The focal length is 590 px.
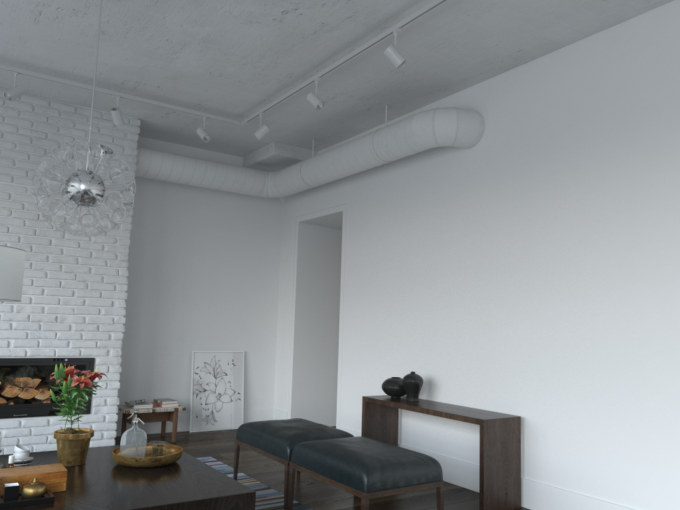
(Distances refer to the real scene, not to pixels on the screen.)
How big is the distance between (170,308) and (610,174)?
15.4 feet

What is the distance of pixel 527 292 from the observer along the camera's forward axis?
4.24 meters

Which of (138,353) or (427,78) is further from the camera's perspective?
(138,353)

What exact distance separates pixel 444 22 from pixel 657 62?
134 centimetres

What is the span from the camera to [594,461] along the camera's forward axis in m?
3.70

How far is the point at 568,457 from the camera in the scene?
3.85 meters

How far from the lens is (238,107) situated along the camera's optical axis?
5546mm

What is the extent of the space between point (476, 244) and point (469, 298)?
0.43m

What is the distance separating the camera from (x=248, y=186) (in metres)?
6.72

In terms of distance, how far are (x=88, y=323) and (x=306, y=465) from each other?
2.90 meters

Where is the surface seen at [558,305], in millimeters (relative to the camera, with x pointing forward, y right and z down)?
(4019, 1493, 342)

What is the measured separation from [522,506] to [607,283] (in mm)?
1657

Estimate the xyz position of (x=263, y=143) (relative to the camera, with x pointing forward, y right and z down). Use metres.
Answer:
(6.64, -0.87, -1.25)

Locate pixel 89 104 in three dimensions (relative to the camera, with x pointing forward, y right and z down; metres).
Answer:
(5.60, -2.38, -1.43)

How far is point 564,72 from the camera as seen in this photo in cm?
416

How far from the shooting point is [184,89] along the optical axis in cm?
516

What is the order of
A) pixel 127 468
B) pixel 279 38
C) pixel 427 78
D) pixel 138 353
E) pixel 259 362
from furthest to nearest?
pixel 259 362
pixel 138 353
pixel 427 78
pixel 279 38
pixel 127 468

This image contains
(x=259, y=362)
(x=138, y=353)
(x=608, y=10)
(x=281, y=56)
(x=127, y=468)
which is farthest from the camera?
(x=259, y=362)

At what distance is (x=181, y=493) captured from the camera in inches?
109

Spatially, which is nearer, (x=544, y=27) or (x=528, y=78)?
(x=544, y=27)

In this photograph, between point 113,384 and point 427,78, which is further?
point 113,384

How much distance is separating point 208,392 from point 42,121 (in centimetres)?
329

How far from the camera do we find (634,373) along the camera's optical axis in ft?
11.6
